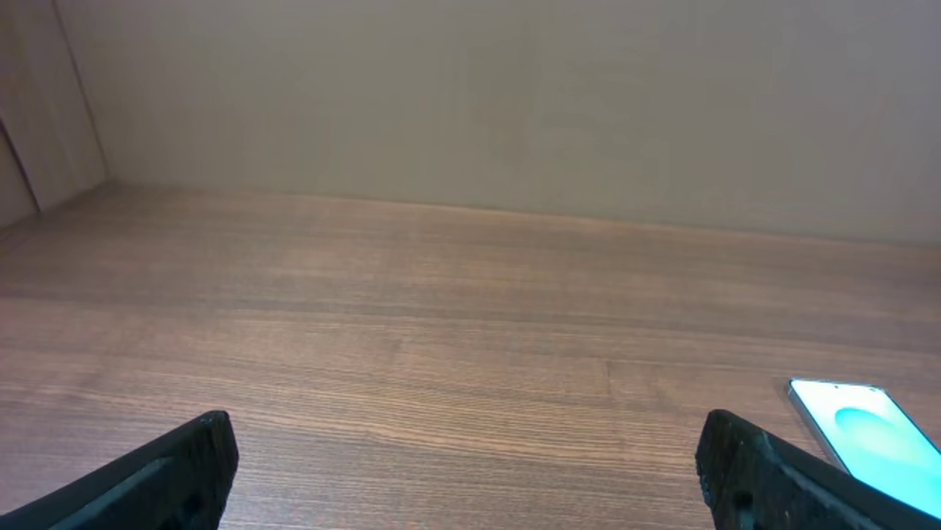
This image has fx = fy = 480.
Operator: For the fingertips to meet the phone at (871, 436), what sideways, vertical and forward/back shift is required?
Robot: right 267 millimeters, down 168 millimeters, forward 162 millimeters
